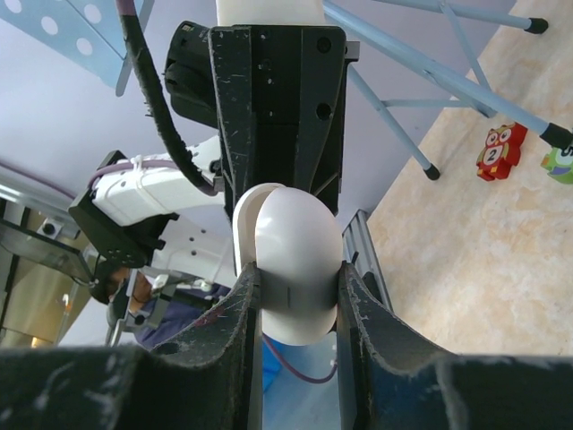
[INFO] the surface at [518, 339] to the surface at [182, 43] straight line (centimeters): 38.6
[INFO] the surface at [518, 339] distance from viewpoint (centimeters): 34.7
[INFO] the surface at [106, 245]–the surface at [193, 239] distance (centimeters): 10.5
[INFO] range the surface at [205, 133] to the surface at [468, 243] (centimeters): 52.9
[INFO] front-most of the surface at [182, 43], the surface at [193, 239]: surface at [182, 43]
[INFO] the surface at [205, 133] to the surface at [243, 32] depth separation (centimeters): 58.4
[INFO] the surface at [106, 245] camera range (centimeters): 49.6
